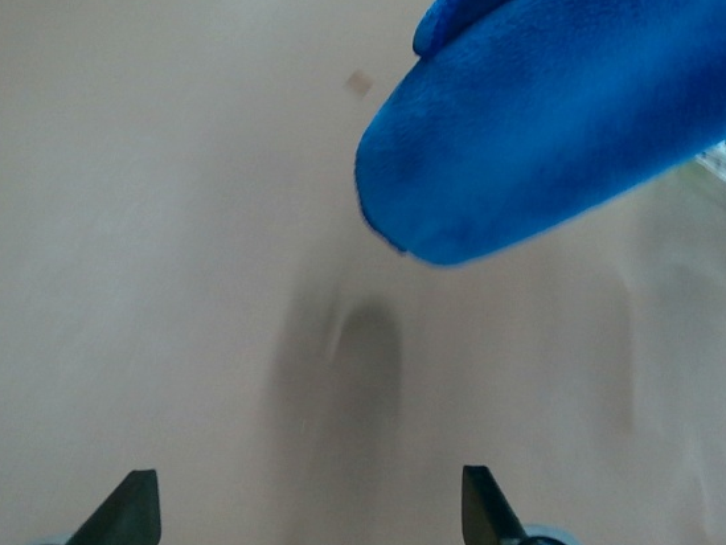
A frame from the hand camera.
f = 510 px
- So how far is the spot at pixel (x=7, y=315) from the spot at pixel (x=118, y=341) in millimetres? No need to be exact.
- 69mm
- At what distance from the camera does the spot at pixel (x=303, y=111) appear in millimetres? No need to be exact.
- 503mm
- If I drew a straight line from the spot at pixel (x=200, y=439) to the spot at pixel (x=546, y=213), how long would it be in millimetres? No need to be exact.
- 268mm
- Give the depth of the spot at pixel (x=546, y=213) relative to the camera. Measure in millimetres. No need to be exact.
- 280mm
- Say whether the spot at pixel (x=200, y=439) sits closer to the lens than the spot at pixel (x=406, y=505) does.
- yes
